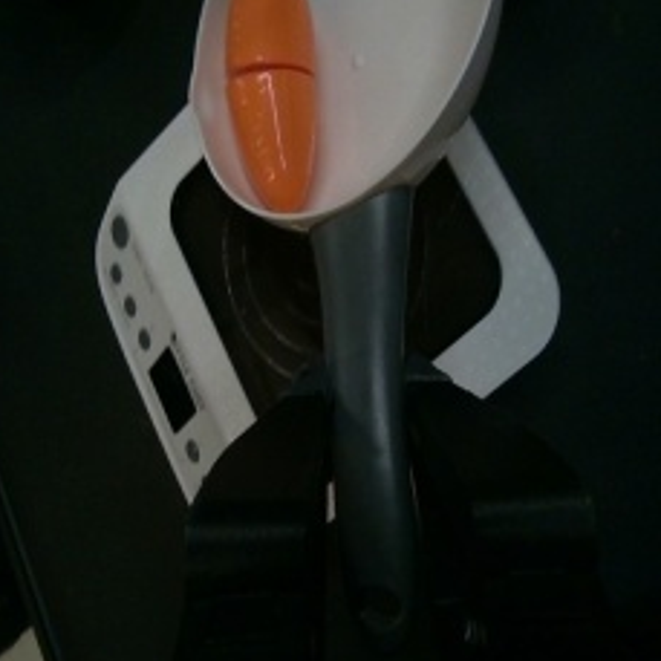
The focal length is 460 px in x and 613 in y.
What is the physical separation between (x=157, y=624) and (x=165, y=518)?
4.2 cm

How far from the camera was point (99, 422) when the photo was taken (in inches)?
9.81

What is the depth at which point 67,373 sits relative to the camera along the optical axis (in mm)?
257

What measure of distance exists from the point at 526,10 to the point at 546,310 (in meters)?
0.10

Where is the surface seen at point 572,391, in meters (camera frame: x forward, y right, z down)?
(0.182, 0.099, 0.019)

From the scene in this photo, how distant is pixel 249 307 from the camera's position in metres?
0.22

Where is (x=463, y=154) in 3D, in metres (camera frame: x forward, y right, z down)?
(0.190, 0.056, -0.056)

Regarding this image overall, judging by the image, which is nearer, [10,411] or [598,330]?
[598,330]

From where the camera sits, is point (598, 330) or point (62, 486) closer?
point (598, 330)

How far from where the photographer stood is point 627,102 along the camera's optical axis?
0.18m

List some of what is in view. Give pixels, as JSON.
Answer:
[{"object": "white ladle-shaped strainer", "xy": [362, 82]}]

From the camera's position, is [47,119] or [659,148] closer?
[659,148]

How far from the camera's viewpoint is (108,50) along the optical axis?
0.26 metres

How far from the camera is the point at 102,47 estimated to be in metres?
0.26

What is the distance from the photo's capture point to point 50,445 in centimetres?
25.9

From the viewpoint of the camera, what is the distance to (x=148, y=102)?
9.80 inches

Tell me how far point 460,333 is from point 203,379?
0.12m

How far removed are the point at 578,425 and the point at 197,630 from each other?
0.17m
